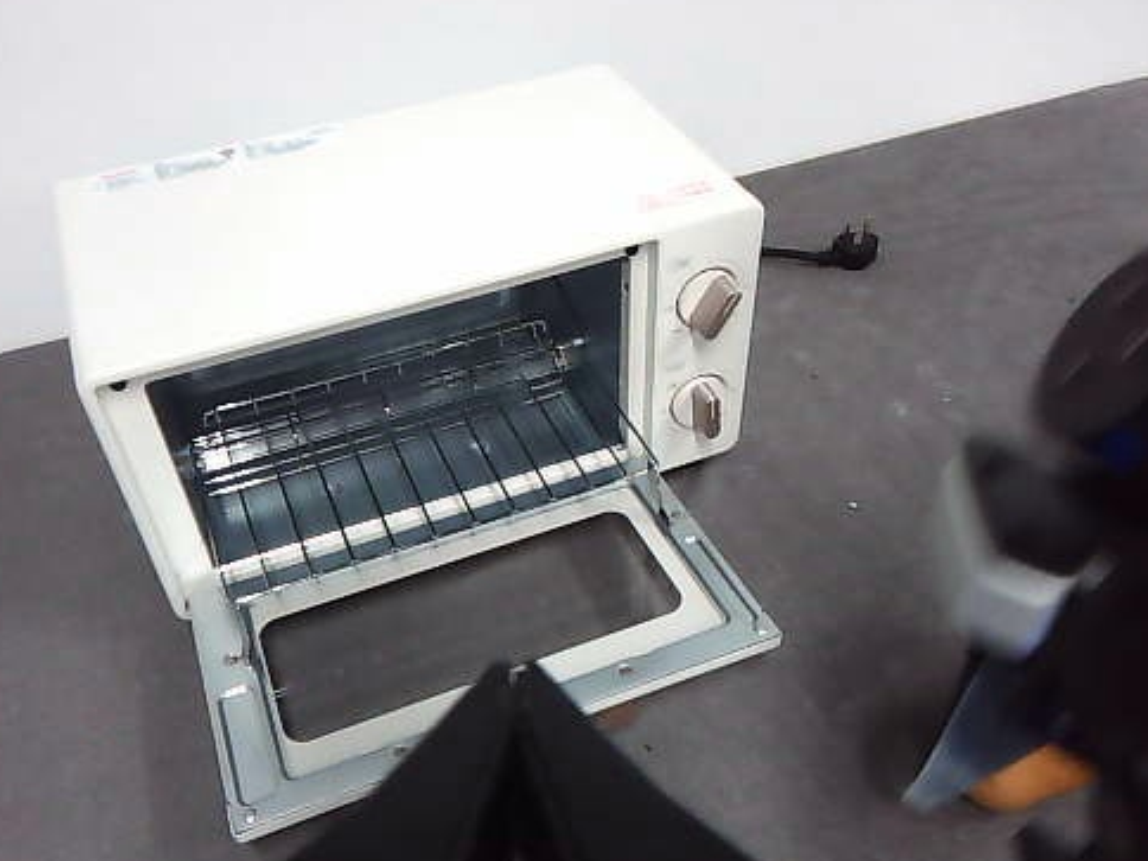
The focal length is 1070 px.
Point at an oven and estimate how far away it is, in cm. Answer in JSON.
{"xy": [392, 349], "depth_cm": 74.7}
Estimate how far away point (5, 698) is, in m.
0.62
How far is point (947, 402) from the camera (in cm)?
75.3
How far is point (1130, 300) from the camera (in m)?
0.31
